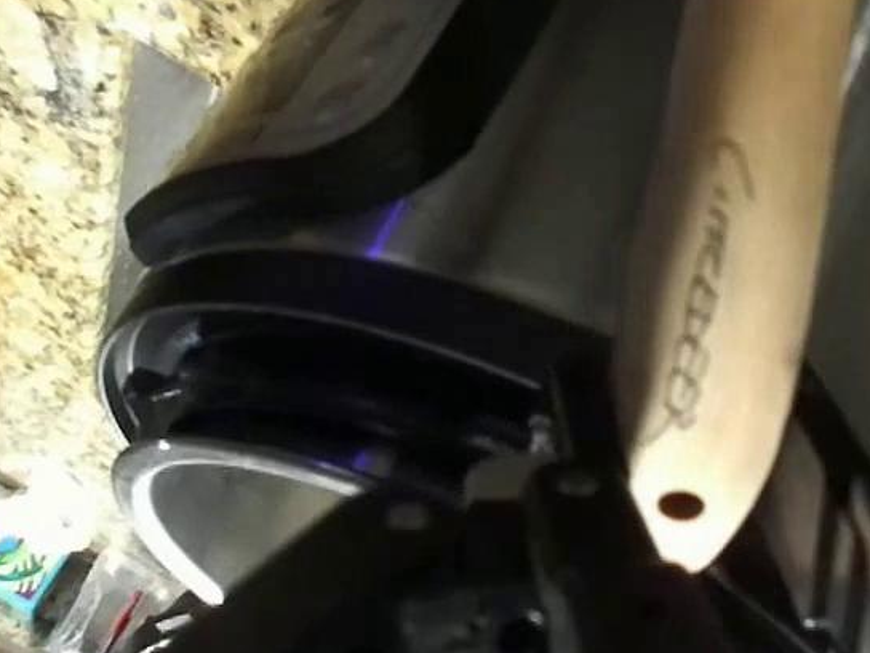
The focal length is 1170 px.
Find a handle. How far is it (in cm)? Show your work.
Position in the image: (755, 117)
Opposite edges: (660, 138), (833, 167)
Size in pixels = sqrt((833 - 660)^2 + (167 - 138)^2) = 175 px
True size: about 2.2 cm
Depth = focal length * true size / size in pixels = 1170 * 2.2 / 175 = 14.7 cm
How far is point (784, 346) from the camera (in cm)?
14.7
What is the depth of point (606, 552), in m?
0.109
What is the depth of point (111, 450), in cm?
106.4
